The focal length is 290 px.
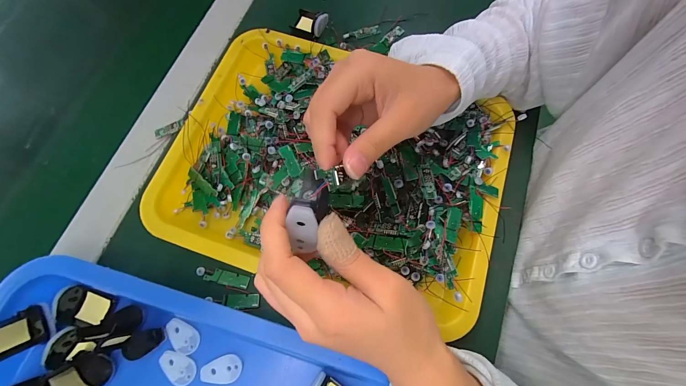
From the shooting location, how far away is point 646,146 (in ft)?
0.629

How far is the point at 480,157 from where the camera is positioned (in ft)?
0.958

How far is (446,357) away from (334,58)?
0.313 m

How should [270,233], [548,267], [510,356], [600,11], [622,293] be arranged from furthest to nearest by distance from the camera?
[510,356] → [548,267] → [600,11] → [622,293] → [270,233]

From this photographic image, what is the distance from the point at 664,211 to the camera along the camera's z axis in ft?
0.575

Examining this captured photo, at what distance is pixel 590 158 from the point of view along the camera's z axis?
22.7 centimetres

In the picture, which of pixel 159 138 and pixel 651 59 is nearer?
pixel 651 59

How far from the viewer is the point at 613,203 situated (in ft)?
0.653

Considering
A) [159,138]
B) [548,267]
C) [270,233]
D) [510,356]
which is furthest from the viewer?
[159,138]

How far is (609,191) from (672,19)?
0.112m

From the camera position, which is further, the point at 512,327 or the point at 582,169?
the point at 512,327

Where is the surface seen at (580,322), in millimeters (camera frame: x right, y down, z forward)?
(180, 99, 220)

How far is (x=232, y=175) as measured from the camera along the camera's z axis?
11.81 inches

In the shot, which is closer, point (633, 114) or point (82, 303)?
point (633, 114)

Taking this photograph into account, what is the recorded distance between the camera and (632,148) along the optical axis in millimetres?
200

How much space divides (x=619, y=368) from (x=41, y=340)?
0.462 m

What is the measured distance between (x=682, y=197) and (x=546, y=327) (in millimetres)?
144

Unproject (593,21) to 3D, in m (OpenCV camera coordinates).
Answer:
(0.189, -0.130, 0.219)

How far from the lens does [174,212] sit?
295mm

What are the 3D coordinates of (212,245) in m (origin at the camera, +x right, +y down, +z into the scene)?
(-0.122, 0.049, 0.270)

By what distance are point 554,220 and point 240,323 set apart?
0.288 m

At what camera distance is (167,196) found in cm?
29.2

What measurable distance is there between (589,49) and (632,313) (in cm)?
19.7
